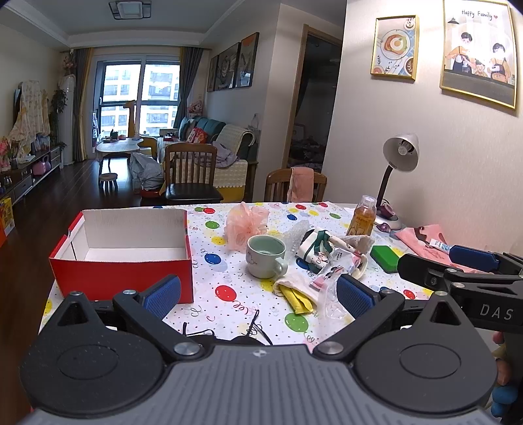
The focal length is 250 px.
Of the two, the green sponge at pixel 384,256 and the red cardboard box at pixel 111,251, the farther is the green sponge.
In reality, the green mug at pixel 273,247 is 8.5 centimetres wide.
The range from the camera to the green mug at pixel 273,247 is 58.3 centimetres.
